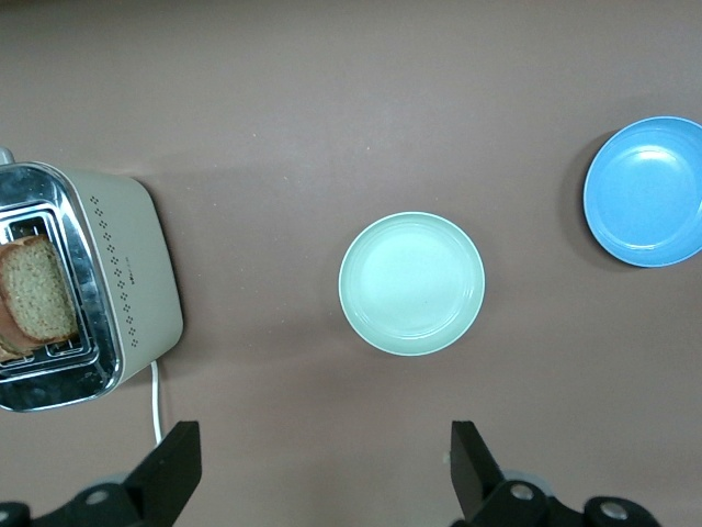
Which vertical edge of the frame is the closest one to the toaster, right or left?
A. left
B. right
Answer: A
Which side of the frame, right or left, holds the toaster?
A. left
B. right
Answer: A
